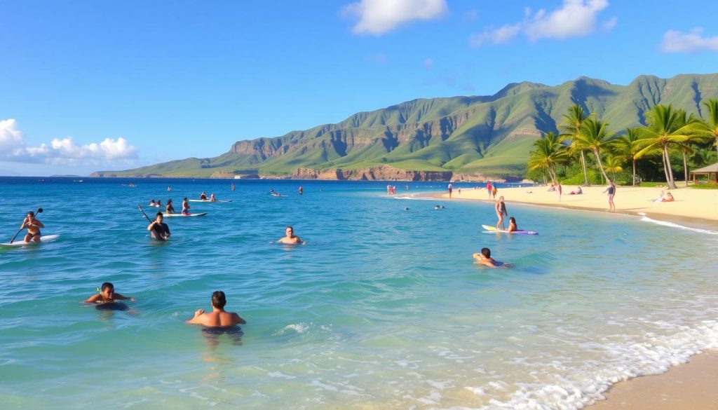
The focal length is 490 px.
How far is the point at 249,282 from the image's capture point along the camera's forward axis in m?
14.0

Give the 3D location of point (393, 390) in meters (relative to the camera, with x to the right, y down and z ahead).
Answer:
(0.46, 2.52, 6.57)

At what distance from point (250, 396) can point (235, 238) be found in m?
19.4

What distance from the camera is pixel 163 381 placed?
6953mm

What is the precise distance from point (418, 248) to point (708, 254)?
1081 centimetres

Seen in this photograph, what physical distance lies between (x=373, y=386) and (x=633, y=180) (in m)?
78.4

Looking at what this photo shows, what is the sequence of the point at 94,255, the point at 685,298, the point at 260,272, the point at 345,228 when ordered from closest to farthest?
1. the point at 685,298
2. the point at 260,272
3. the point at 94,255
4. the point at 345,228

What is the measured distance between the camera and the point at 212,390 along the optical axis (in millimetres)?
6641

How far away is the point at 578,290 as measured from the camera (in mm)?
12680

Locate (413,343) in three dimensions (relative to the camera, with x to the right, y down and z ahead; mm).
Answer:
(964, 2450, 8609)

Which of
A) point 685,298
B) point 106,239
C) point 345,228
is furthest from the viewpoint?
point 345,228

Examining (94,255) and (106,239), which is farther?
(106,239)

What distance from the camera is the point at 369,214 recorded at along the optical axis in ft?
144

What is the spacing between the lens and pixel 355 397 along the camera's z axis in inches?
251

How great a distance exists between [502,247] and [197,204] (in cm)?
4660

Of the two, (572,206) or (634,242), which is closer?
(634,242)

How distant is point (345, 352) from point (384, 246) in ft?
46.6

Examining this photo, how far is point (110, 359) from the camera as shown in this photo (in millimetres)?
7914

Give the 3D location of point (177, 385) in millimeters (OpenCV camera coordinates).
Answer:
(-2544, 2529, 6812)

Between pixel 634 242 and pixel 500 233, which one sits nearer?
pixel 634 242

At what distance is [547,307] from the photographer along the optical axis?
35.9 ft

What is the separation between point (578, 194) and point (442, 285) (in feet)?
178

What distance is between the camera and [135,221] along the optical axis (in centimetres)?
3650
